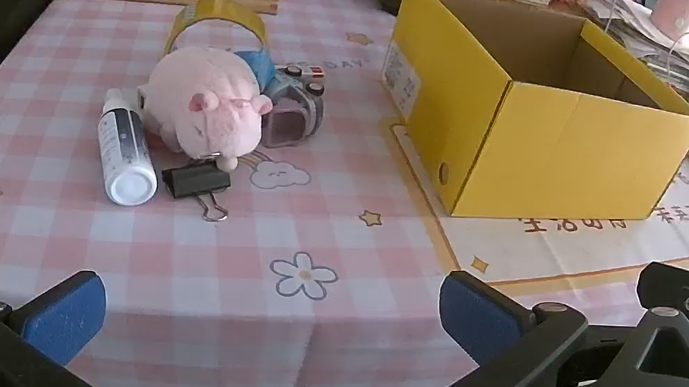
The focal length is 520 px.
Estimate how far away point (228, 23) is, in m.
0.414
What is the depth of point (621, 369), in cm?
6.1
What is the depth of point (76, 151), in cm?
37.0
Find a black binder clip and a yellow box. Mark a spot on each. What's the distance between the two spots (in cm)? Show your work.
Black binder clip: pixel (194, 180), depth ≈ 34.3 cm
Yellow box: pixel (530, 114), depth ≈ 32.0 cm
Offset in the image plane ≈ 23.1 cm
Depth offset = 34.3 - 32.0 = 2.3 cm
Straight-line distance = √(offset in the image plane² + depth offset²) = √(23.1² + 2.3²) = 23.2 cm
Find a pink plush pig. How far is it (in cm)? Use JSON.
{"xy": [206, 105], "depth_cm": 31.6}
